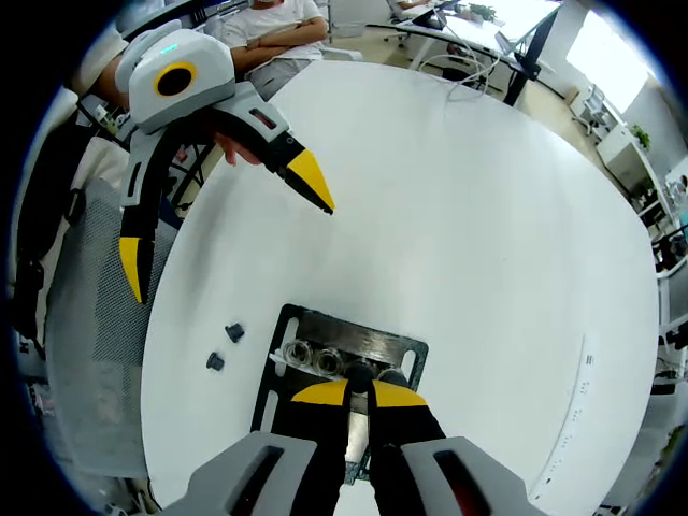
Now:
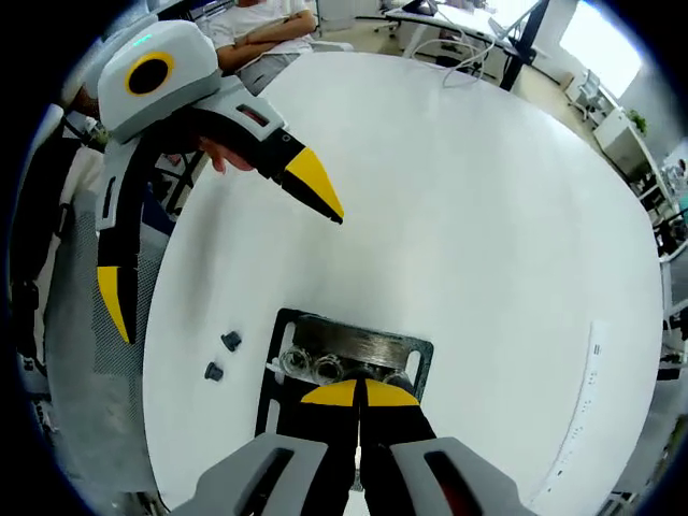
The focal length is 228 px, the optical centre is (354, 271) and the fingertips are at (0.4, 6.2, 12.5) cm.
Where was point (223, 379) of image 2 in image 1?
[224, 369]
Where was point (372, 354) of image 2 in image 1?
[370, 349]
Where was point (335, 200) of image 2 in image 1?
[328, 195]
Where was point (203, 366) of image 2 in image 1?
[205, 355]
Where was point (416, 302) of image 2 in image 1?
[413, 303]
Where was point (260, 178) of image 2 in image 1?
[266, 173]
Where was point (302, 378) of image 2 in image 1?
[303, 369]
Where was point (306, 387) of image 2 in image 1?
[305, 380]
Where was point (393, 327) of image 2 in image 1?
[391, 326]
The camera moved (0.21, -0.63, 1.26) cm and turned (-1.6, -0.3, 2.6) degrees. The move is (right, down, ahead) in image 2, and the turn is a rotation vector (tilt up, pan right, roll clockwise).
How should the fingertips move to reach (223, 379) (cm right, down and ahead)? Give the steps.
In image 1: (224, 369)
Lens distortion: too large to triangulate
Depth ≈ 17.8 cm
Right of the camera ≈ -12.8 cm
Down from the camera ≈ 10.5 cm
From the fingertips = (right, down, depth) − fingertips = (-12.8, 10.5, 17.8) − (0.4, 6.2, 12.5) = (-13.2, 4.3, 5.3) cm
Between the fingers? no
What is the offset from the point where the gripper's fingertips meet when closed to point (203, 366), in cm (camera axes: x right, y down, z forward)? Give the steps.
In image 1: (205, 355)
Lens distortion: too large to triangulate
Depth ≈ 18.1 cm
Right of the camera ≈ -15.4 cm
Down from the camera ≈ 9.6 cm
From the fingertips = (right, down, depth) − fingertips = (-15.4, 9.6, 18.1) − (0.4, 6.2, 12.5) = (-15.8, 3.4, 5.6) cm
Between the fingers? no
